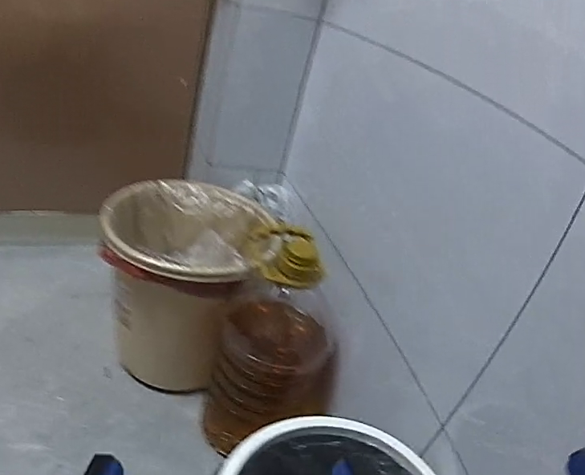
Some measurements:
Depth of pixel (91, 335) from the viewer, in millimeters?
844 mm.
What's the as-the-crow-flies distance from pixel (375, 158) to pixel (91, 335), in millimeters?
593 mm.
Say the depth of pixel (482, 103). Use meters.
0.451 m.
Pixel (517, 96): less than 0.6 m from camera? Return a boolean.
True
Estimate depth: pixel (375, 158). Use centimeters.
63.6 cm.
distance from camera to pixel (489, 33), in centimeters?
43.8 cm.
